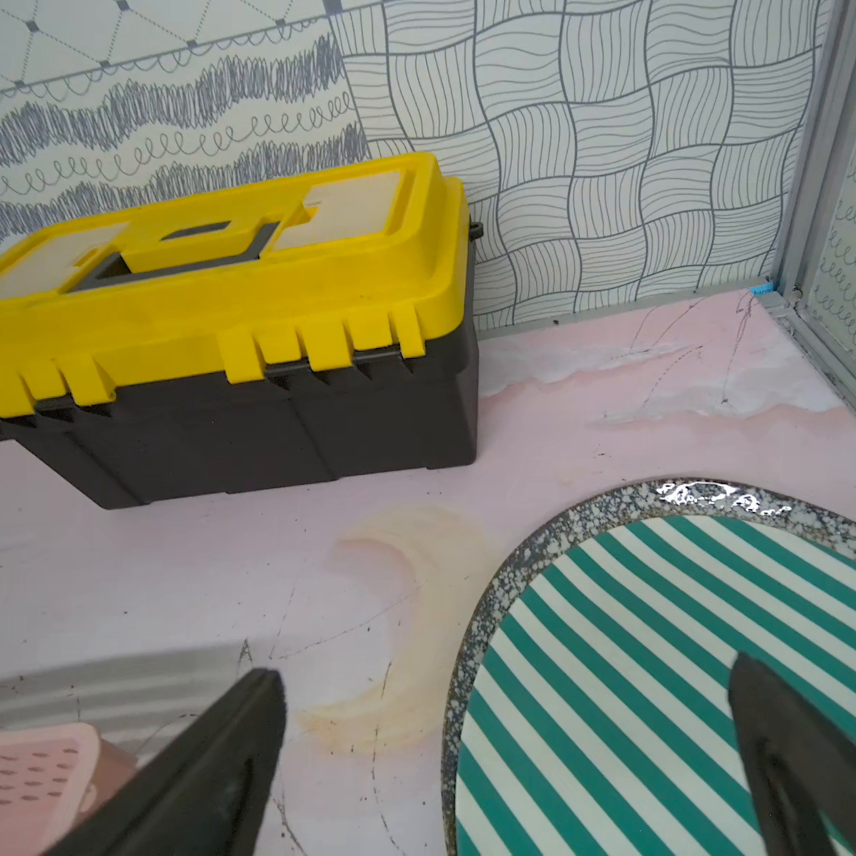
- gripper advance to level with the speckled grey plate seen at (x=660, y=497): 8 inches
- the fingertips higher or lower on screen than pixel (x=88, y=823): Higher
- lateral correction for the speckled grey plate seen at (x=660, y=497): Right
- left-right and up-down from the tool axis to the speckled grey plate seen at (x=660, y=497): Right 4 inches; down 4 inches
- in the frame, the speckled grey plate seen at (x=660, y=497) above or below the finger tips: Above
